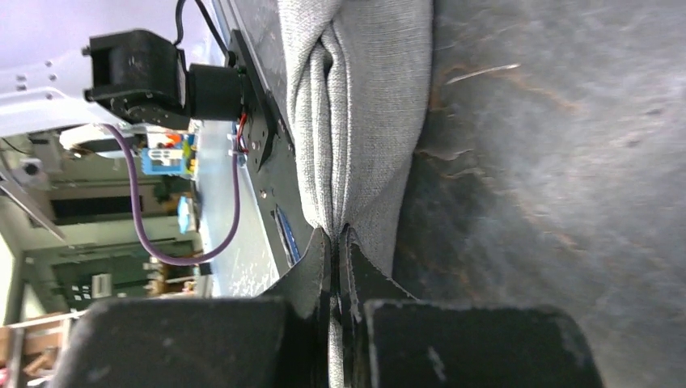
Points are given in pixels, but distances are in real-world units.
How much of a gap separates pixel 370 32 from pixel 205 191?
699 millimetres

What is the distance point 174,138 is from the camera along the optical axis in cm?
94.3

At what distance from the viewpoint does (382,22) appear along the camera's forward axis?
0.462 ft

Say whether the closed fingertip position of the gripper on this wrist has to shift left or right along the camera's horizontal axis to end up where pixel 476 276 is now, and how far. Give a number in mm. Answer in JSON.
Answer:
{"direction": "right", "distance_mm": 60}

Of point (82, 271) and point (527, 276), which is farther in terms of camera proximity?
point (82, 271)

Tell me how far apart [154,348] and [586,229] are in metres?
0.125

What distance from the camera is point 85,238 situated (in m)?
3.862

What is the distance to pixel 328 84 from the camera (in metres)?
0.131

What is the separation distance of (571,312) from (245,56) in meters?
0.413

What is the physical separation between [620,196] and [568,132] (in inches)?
1.01

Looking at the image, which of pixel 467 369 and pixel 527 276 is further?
pixel 527 276

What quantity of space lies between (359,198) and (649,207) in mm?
90

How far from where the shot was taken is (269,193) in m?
0.372

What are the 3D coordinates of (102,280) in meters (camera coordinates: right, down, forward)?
(-2.500, 0.888, 3.627)

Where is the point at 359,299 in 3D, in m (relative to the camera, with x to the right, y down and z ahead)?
(0.004, 0.023, 0.076)

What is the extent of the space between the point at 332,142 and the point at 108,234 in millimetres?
4690

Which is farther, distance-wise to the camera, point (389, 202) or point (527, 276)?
point (389, 202)

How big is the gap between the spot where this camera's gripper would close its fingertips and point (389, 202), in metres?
0.028

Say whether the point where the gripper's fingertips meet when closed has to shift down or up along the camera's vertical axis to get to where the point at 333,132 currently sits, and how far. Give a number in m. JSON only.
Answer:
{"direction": "up", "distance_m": 0.040}

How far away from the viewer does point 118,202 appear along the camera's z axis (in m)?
4.205

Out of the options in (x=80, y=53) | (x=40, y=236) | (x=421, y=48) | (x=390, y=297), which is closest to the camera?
(x=390, y=297)

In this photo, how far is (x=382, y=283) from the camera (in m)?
0.087

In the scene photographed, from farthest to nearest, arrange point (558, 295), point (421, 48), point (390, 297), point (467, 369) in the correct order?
point (421, 48)
point (558, 295)
point (390, 297)
point (467, 369)

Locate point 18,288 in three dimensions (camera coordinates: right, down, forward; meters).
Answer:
(-3.179, 0.922, 3.415)

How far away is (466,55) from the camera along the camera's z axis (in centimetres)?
14.8

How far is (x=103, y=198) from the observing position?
13.724 feet

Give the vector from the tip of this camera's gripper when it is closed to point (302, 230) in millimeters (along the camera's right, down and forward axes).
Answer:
(-33, 15, 163)
